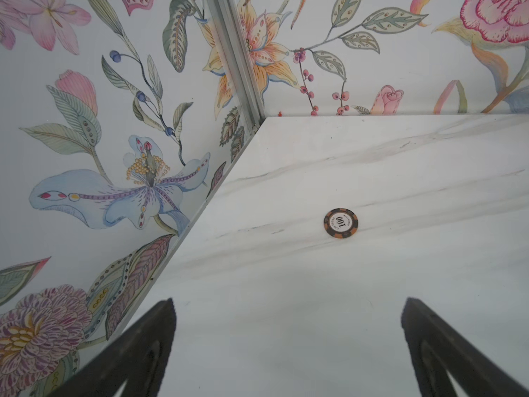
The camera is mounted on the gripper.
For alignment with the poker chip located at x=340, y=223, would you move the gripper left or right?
Pretty sure it's right.
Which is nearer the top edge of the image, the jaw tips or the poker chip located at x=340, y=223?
The poker chip located at x=340, y=223 is nearer the top of the image than the jaw tips.
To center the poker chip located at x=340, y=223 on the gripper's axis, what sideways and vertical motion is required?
Shift 6.1 cm to the right and 8.3 cm down.
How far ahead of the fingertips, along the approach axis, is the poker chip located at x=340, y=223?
16.8 cm ahead.
